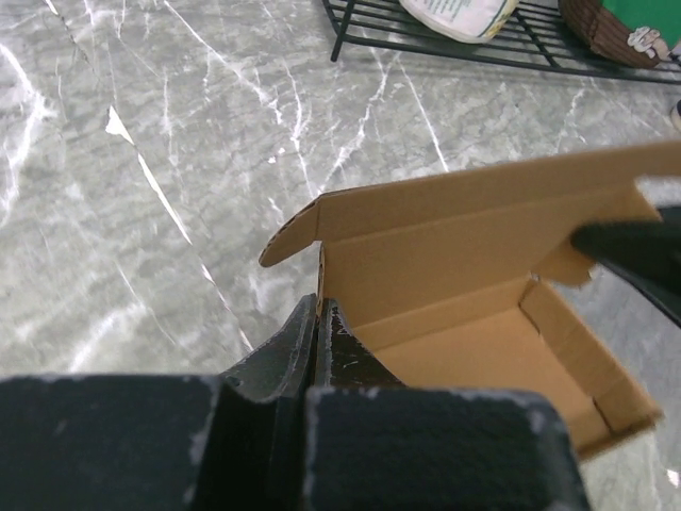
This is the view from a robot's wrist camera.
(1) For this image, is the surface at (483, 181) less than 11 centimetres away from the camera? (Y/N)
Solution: N.
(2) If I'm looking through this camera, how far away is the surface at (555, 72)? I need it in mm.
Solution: 398 millimetres.
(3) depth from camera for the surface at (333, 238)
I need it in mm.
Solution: 134 millimetres.
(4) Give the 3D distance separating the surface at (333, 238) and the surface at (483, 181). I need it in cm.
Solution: 5.4 centimetres.
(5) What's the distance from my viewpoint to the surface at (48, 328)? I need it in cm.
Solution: 18.5 centimetres.
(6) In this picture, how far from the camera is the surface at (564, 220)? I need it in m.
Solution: 0.174 metres.
